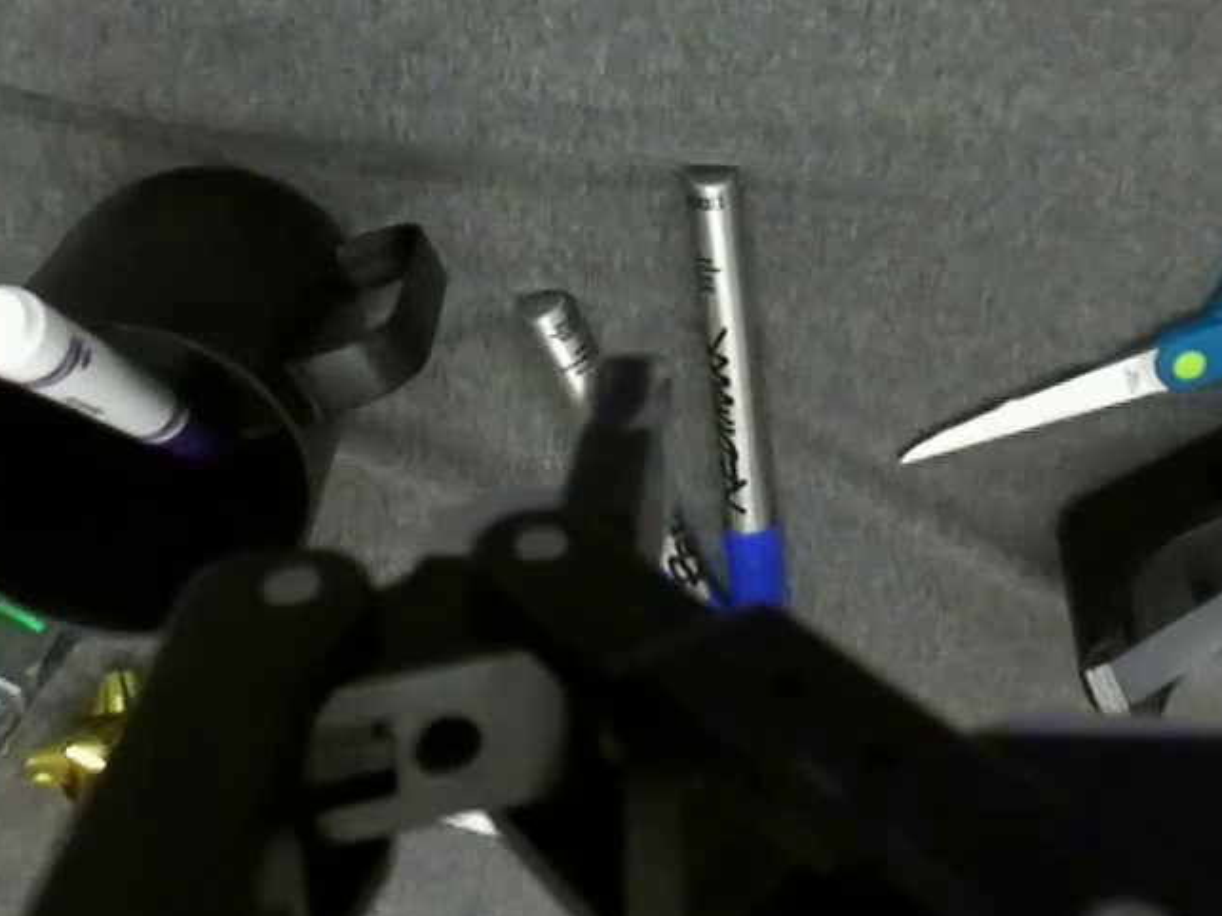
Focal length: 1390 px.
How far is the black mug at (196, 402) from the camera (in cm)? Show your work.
Real span ~ 8.0 cm
Edge pixels: (33, 278), (317, 495)
Span in pixels = sqrt((317 - 33)**2 + (495 - 278)**2) = 357 px
Distance = focal length * real span / span in pixels = 1390 * 8.0 / 357 = 31.1 cm
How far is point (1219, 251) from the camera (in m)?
0.424
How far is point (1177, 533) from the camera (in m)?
0.433
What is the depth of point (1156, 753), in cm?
9.4
